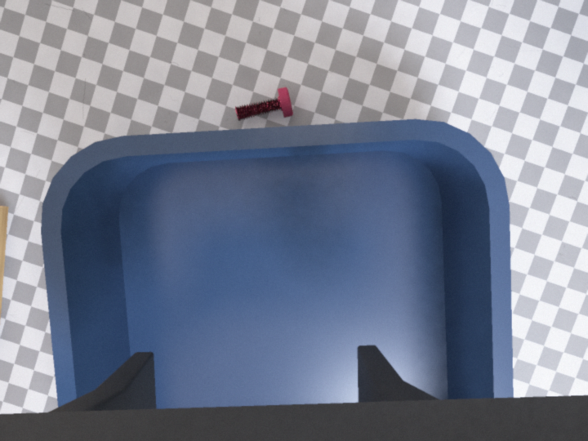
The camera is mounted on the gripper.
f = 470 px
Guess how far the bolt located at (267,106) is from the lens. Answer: Roughly 7.3 inches
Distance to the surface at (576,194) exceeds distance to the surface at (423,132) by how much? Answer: Roughly 2.0 inches
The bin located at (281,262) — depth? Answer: Roughly 7.7 inches
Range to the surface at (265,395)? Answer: Roughly 7.8 inches
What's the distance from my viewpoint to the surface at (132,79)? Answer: Roughly 7.6 inches
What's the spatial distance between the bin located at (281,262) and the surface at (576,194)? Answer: Roughly 4.9 inches
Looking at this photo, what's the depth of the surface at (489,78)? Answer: Roughly 7.5 inches
